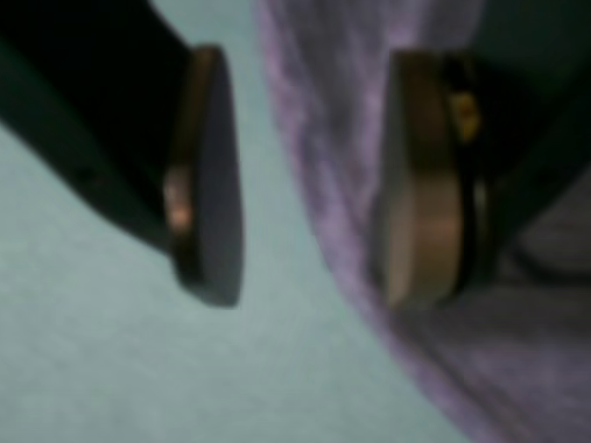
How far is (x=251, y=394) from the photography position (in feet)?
0.53

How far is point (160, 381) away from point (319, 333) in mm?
44

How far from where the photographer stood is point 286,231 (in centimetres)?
17.6

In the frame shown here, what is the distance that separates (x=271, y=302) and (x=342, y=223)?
3.0cm

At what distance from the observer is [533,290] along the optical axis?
163 millimetres

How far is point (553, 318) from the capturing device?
0.526 ft

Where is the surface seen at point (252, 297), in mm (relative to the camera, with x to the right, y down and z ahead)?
(-12, 21, 170)

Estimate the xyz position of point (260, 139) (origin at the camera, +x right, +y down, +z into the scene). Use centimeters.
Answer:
(-1.1, -2.5, 18.8)

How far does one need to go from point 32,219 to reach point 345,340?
9.8cm

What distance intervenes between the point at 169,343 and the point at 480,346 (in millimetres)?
82

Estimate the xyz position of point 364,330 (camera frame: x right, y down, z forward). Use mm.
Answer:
(18, 29, 164)

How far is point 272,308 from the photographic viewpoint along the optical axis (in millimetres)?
168

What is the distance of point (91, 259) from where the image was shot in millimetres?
178

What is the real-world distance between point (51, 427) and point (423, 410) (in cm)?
9.5

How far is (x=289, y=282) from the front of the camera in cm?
17.1

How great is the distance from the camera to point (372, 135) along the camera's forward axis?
18.2cm

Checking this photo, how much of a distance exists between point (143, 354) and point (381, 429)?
0.07 metres

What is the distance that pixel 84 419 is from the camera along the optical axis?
16.2 cm
